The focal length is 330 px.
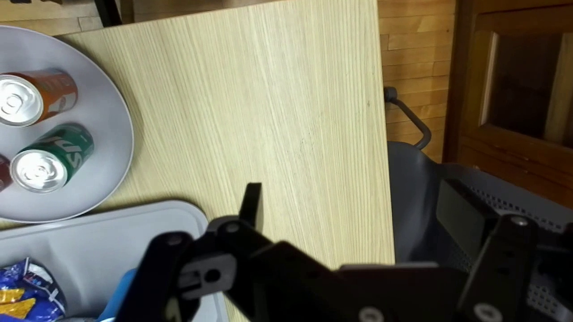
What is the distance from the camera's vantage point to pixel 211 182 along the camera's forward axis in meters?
0.52

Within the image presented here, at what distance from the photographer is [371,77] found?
1.736 ft

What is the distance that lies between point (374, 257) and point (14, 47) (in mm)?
659

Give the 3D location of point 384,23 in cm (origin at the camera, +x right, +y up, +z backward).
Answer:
(36.0, 50.7, -123.5)

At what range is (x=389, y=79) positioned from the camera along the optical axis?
1.31 m

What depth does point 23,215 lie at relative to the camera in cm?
46.4

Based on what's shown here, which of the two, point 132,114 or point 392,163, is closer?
point 132,114

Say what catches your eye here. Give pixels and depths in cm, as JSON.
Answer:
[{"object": "tabletop", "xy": [278, 112], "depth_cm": 51.3}, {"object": "chair", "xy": [412, 201], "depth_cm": 96.3}]

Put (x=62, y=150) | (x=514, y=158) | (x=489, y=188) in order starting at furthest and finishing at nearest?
(x=514, y=158)
(x=489, y=188)
(x=62, y=150)

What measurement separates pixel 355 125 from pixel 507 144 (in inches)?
32.08

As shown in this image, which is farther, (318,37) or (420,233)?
(420,233)

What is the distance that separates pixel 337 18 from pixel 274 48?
0.348ft

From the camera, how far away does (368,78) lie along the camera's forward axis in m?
0.53

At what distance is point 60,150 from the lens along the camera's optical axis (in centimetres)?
37.3

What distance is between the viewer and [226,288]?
0.11 metres

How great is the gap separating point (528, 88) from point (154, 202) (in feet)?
3.65

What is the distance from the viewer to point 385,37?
49.32 inches

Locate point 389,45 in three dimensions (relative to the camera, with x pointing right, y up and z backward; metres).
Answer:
(0.388, 0.432, -1.266)
